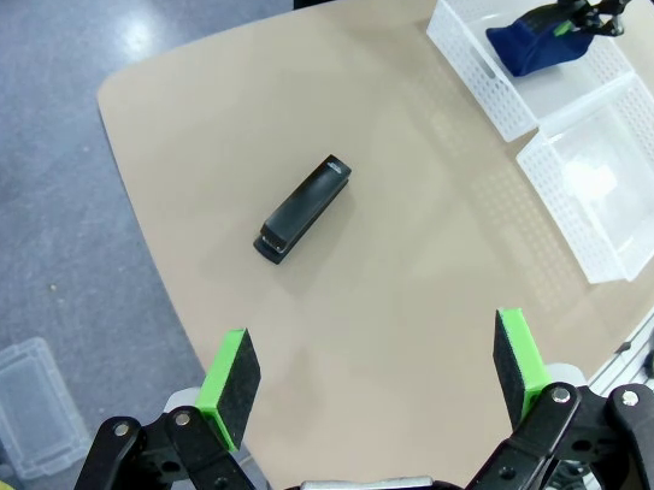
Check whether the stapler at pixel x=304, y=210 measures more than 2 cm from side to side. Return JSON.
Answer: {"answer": true}
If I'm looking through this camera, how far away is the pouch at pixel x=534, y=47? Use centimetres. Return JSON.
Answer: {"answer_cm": 49.2}
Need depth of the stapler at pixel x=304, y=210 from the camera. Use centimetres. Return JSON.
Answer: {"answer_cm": 39.4}
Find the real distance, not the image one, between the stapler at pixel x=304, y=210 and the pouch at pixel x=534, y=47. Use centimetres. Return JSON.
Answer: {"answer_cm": 36.5}
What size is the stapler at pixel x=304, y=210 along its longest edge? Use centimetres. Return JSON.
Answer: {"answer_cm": 12.0}
